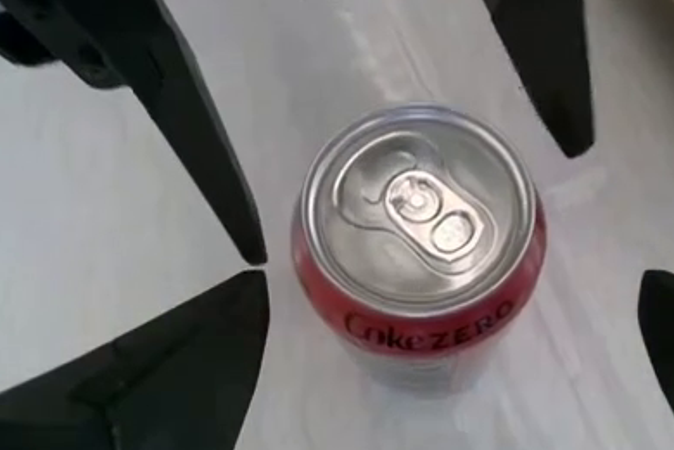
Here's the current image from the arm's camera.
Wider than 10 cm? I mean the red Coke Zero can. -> Nope.
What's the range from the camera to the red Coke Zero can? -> Roughly 12.4 cm.
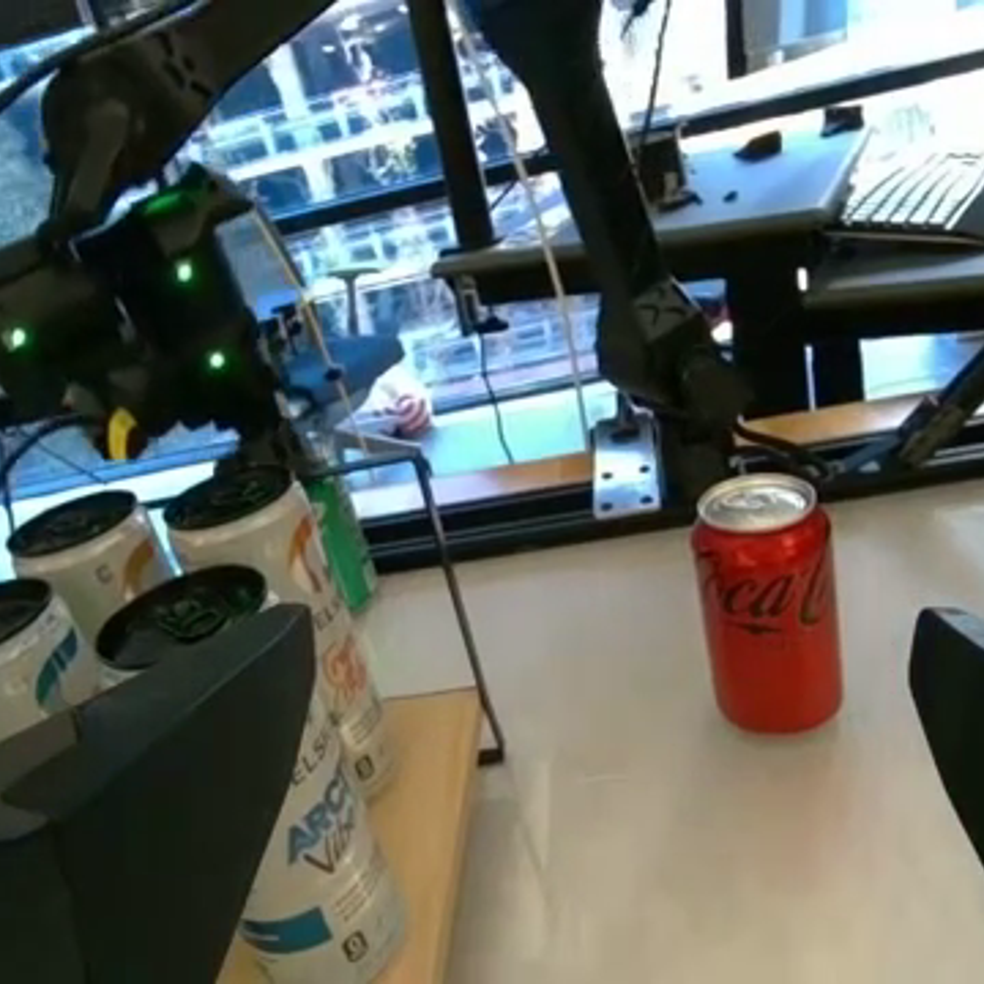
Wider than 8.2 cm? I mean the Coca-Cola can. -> Nope.
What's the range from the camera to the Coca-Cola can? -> Roughly 40.8 cm.
